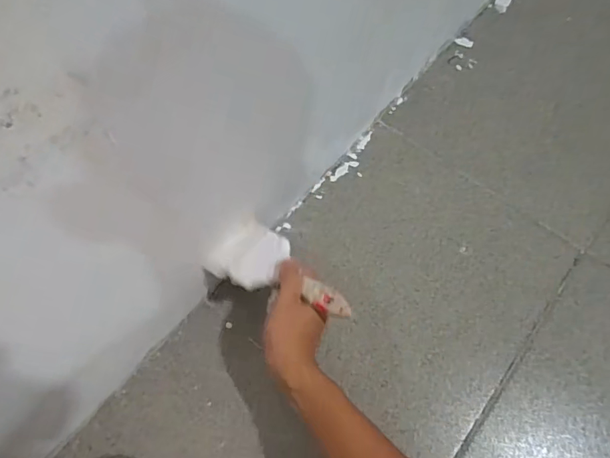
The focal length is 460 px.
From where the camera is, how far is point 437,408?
559 millimetres

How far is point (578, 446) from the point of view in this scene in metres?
0.54

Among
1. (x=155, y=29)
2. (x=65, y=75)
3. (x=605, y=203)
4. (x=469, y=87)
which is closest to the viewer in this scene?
(x=65, y=75)

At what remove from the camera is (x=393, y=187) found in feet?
2.26

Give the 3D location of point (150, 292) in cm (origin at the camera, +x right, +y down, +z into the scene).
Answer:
(-16.8, 6.9, 49.8)

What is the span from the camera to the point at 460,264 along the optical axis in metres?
0.64

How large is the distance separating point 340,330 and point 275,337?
0.515 ft

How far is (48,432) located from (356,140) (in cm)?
55.1

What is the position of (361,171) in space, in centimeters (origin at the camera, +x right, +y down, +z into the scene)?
(8.6, -8.8, 70.0)

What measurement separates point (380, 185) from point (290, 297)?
0.921ft

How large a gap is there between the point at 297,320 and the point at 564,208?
1.455ft

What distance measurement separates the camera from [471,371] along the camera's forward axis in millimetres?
577

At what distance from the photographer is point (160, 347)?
1.923 ft

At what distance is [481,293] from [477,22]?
1.683ft

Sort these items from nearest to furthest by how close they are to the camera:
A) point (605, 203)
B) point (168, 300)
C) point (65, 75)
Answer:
point (65, 75), point (168, 300), point (605, 203)

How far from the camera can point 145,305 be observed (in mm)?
506

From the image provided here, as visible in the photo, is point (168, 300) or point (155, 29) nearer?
point (155, 29)

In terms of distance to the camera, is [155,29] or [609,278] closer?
[155,29]

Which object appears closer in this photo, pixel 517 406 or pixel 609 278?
pixel 517 406

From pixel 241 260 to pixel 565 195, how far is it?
1.576 feet

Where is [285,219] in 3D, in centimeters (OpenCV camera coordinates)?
(-2.8, -1.3, 66.2)

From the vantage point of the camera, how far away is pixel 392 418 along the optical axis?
55.2 centimetres

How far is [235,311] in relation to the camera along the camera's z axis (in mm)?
607
